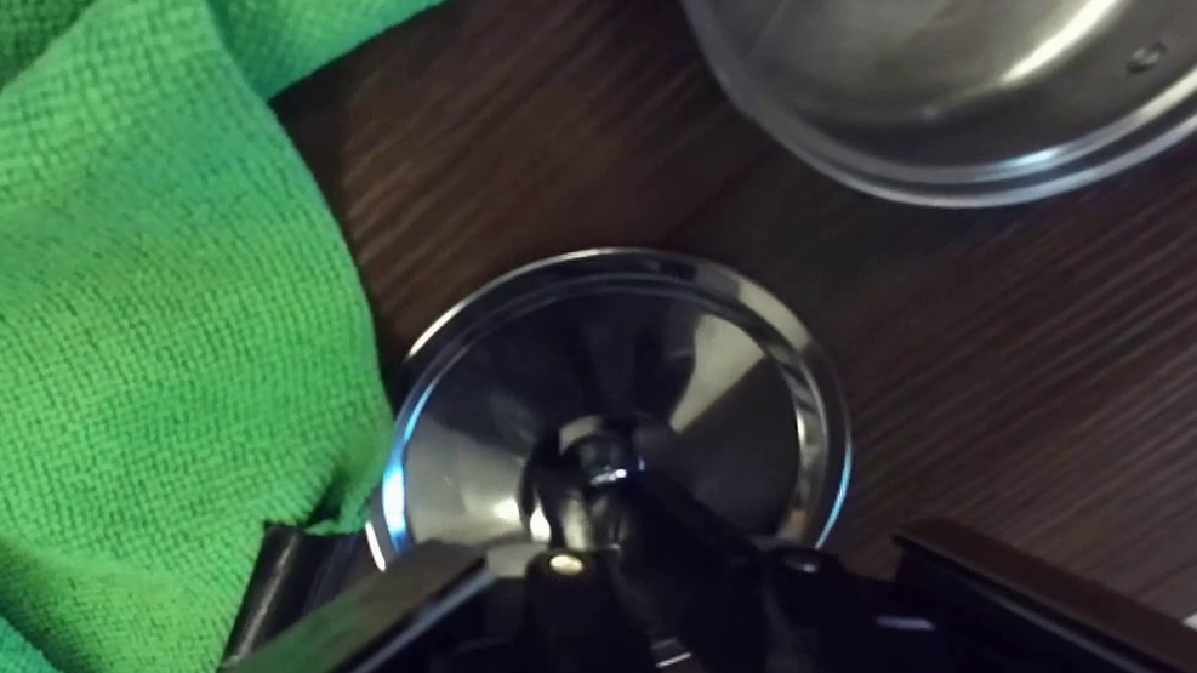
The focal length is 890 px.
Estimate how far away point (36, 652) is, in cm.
18.9
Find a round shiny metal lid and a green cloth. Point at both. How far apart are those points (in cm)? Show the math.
Round shiny metal lid: pixel (634, 337), depth: about 16.4 cm
Green cloth: pixel (36, 371), depth: about 16.3 cm
Gap across the image: about 11.0 cm
Depth gap = 16.4 - 16.3 = 0.1 cm
Total distance = sqrt(gap across the image^2 + depth gap^2) = sqrt(11.0^2 + 0.1^2) = 11.0 cm
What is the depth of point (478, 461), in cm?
17.5
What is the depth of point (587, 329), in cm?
16.3
